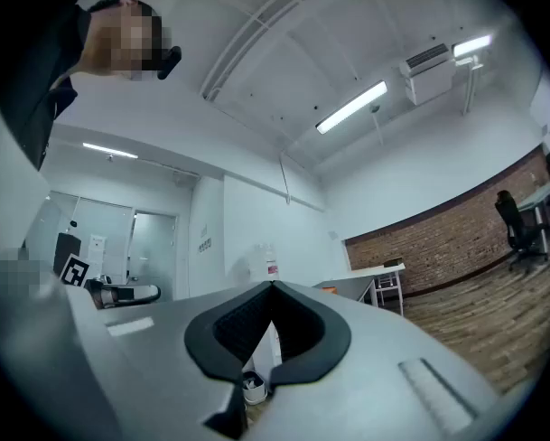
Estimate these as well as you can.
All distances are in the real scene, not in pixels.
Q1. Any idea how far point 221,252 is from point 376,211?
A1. Roughly 8.2 feet.

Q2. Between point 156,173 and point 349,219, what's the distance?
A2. 13.6 feet

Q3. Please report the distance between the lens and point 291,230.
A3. It's 5.9 feet away.

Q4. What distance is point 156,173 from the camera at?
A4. Around 7.6 feet.

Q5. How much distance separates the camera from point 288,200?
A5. Depth: 6.4 feet.

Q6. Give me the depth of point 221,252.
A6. The depth is 3.7 feet.

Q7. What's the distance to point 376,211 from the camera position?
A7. Around 6.9 feet.

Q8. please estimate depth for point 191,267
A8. I'd say 6.4 feet.

